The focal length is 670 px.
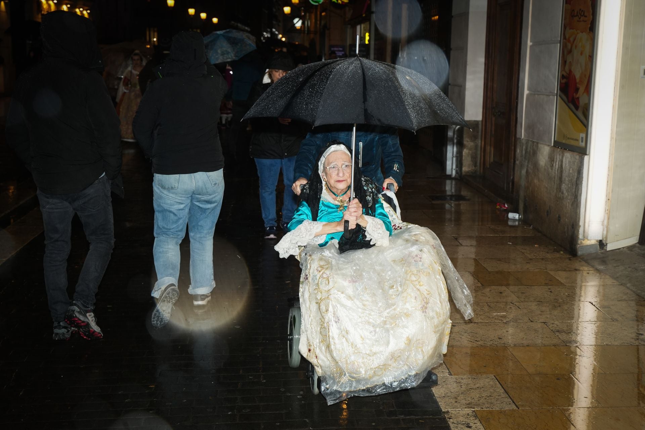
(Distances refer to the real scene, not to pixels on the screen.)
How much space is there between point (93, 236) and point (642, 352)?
403 cm

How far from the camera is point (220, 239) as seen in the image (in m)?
7.84

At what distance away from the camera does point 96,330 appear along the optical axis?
4984 millimetres

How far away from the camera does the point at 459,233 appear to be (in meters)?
8.17

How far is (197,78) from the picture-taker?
503 centimetres

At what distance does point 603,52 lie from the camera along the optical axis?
6.59 metres

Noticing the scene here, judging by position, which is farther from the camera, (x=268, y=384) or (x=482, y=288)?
(x=482, y=288)

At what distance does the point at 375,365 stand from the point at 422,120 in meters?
1.41

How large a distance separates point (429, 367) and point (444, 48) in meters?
10.5

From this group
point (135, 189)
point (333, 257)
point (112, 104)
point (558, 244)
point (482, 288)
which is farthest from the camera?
point (135, 189)

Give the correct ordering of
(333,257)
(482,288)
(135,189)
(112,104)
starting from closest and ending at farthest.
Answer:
(333,257), (112,104), (482,288), (135,189)

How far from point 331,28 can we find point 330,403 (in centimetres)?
3870

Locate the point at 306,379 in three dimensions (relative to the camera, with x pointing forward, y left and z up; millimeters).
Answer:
(4375, 106, -1069)

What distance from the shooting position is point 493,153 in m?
11.1

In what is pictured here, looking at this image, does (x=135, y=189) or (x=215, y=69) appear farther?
(x=135, y=189)

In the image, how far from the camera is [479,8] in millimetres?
11312

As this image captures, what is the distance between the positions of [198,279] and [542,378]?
2.80m

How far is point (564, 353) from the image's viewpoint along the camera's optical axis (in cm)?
473

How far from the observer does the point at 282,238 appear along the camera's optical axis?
4117 millimetres

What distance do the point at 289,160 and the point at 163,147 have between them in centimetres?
279

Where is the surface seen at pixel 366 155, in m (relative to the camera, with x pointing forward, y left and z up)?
(5.21, -0.34, 0.46)

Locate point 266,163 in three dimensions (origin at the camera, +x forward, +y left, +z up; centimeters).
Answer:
(768, 64, 59)
